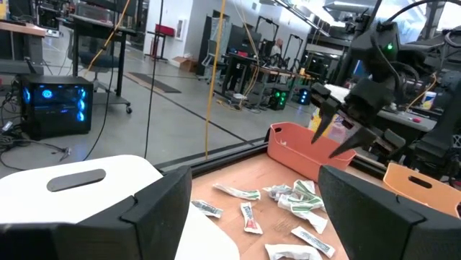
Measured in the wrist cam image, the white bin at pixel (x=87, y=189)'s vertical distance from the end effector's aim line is 9.5 cm down.
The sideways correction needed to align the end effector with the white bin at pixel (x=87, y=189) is 17.5 cm to the left.
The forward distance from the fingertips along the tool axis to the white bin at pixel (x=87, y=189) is 12.8 cm.
